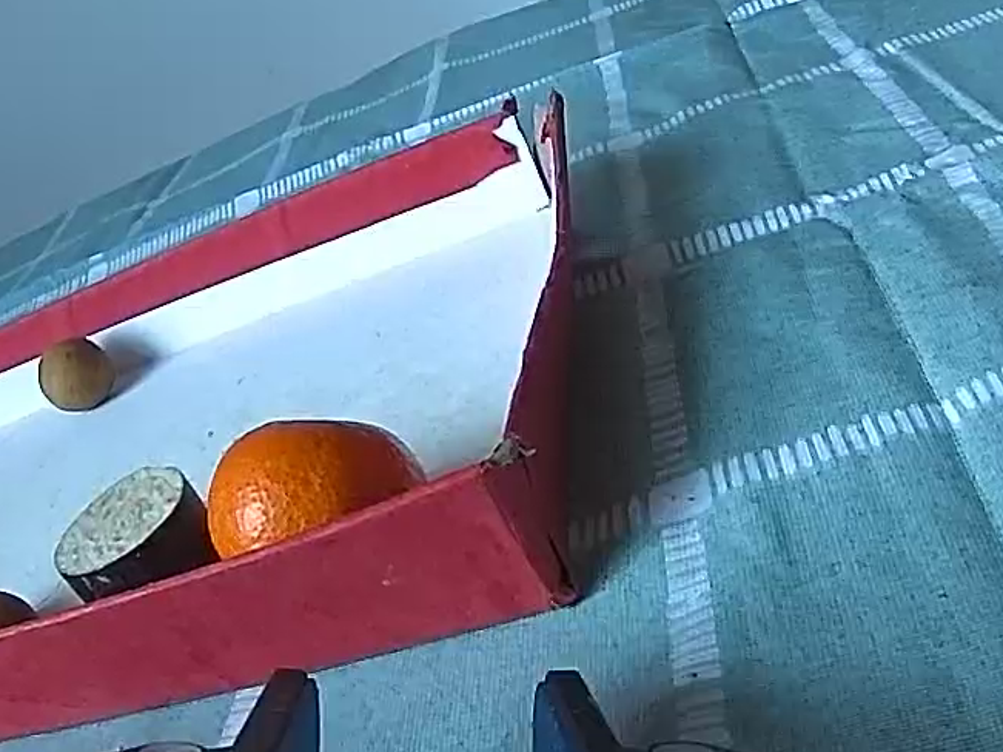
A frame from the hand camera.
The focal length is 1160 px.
If the small brown fruit near (73,373) were knocked directly away from the orange near (287,476), would it slide toward the right or left edge of the picture? Answer: left
A bar sliding in from the left side of the image would reach which one last, the orange near (287,476) or the small brown fruit near (73,373)? Answer: the orange
